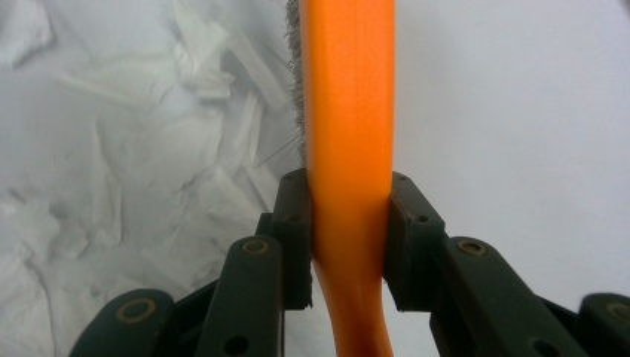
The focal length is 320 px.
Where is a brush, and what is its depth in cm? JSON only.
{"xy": [339, 36], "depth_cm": 7.7}
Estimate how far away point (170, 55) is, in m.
0.17
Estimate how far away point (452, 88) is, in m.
0.19
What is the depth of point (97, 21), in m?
0.17
